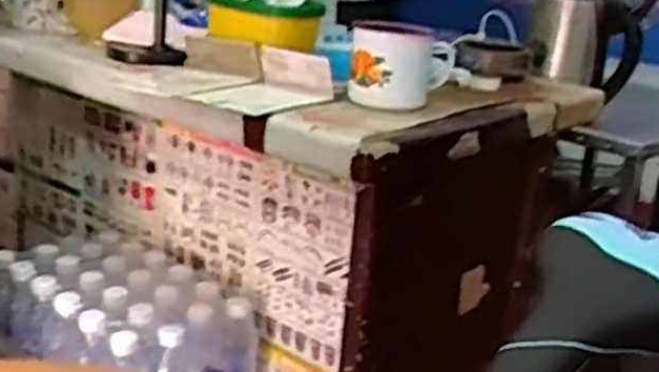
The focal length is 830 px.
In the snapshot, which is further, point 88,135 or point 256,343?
point 88,135

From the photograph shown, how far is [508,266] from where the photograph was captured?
4.011 ft

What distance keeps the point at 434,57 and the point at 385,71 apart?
108mm

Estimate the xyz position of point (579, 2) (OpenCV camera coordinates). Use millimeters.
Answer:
(374, -274, 1245)

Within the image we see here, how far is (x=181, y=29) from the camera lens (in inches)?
46.81

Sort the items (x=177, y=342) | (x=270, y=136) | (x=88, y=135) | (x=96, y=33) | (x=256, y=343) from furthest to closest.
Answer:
1. (x=88, y=135)
2. (x=96, y=33)
3. (x=256, y=343)
4. (x=177, y=342)
5. (x=270, y=136)

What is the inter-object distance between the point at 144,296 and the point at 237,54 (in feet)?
1.142

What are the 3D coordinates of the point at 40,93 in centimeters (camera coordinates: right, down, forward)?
(-50.0, -16.1, 144.2)

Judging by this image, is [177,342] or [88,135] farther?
[88,135]

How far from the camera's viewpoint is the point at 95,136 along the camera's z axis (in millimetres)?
1371

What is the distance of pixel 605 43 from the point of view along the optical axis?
1.224 meters

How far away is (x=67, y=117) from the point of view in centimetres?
141.1

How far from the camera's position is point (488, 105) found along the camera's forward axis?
1054mm

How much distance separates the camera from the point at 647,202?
1596mm

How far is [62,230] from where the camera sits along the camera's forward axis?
149.0 centimetres

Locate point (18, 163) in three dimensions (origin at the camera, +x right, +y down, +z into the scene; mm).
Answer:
(-567, -41, 1521)

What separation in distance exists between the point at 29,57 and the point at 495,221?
719 millimetres

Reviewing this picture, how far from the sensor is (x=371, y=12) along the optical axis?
2018 mm

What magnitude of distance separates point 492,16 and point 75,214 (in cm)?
84.3

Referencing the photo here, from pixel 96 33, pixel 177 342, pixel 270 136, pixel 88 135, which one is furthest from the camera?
pixel 88 135

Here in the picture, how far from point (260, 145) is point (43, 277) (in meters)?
0.405

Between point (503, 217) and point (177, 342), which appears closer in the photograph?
point (177, 342)

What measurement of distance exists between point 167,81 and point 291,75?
0.193 meters
